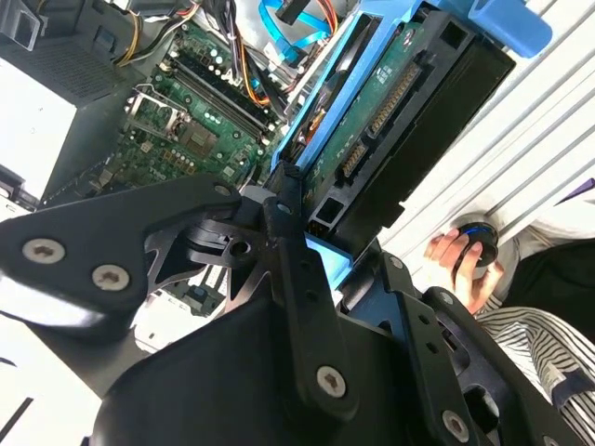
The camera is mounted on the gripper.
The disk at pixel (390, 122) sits 11 centimeters from the camera.
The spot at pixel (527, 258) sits 82 centimeters from the camera.
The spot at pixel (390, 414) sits 7 centimeters from the camera.
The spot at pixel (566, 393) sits 68 centimeters from the camera.
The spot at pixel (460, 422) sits 7 centimeters from the camera.
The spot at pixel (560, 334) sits 74 centimeters from the camera.
